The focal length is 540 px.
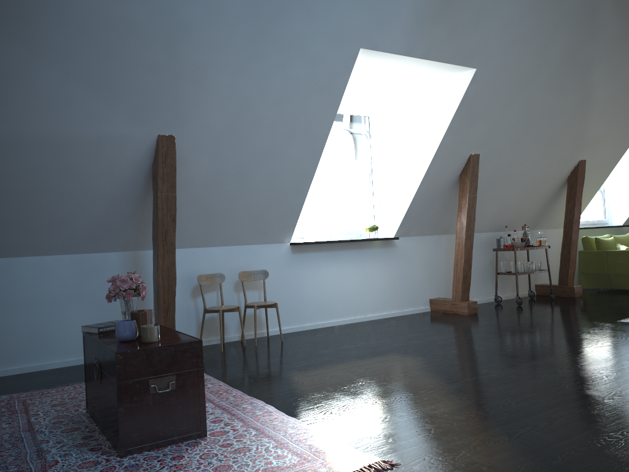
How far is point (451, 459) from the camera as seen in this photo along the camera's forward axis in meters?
2.32

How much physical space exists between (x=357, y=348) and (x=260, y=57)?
2.56 metres

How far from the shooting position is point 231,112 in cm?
450

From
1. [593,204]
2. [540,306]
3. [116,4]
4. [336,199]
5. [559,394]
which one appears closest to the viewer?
[559,394]

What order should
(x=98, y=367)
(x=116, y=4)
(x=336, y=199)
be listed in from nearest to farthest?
1. (x=98, y=367)
2. (x=116, y=4)
3. (x=336, y=199)

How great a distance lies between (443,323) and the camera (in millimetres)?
5858

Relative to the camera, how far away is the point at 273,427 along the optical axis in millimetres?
2825

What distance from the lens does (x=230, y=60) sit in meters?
4.21

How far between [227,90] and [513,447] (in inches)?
129

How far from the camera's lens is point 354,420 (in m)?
2.88

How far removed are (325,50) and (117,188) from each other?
2.06 m

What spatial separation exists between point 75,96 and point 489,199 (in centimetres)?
505

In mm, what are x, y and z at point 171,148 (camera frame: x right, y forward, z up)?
(-1159, 4400, 707)

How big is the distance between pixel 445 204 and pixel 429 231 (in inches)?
16.1

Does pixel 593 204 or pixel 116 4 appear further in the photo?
pixel 593 204

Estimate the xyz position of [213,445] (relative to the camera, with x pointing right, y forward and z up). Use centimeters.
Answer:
(-49, 262, -101)

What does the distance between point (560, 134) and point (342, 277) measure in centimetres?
330

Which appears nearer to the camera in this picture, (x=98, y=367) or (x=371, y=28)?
(x=98, y=367)

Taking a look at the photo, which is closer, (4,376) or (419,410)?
(419,410)

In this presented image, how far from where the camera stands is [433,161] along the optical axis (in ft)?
19.8

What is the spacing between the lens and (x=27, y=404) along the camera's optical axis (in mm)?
3498

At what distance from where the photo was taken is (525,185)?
23.5 ft

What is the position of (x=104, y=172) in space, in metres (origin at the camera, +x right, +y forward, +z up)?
(-1.67, 4.34, 0.51)
